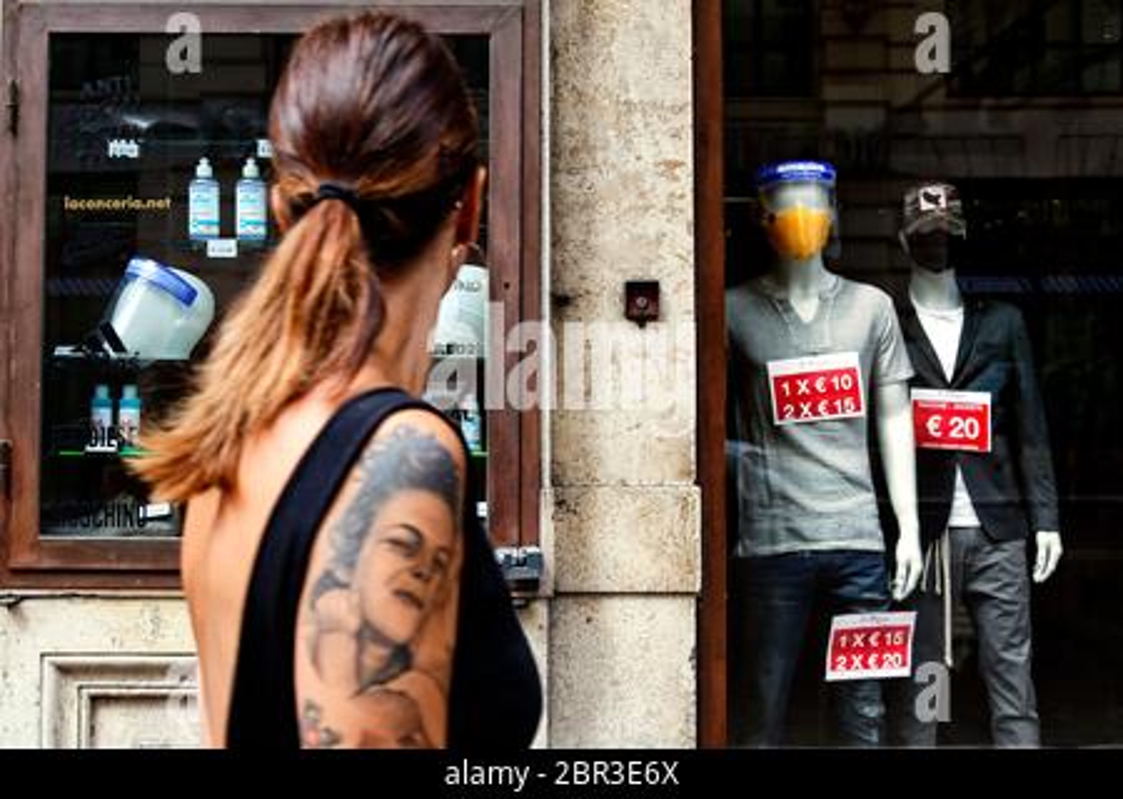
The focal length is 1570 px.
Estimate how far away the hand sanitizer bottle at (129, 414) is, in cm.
597.3
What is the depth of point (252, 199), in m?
5.957
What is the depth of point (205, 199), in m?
5.980
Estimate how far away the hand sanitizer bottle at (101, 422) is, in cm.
592.6
